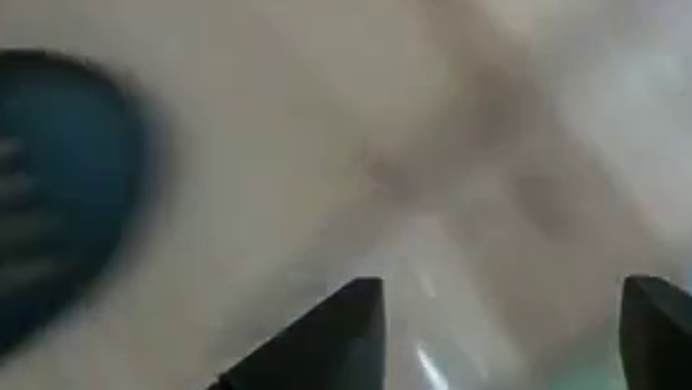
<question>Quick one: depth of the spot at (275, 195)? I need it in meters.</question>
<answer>0.237 m</answer>
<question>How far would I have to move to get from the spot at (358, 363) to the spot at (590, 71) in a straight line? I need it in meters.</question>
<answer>0.195 m</answer>
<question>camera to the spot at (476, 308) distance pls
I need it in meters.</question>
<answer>0.241 m</answer>
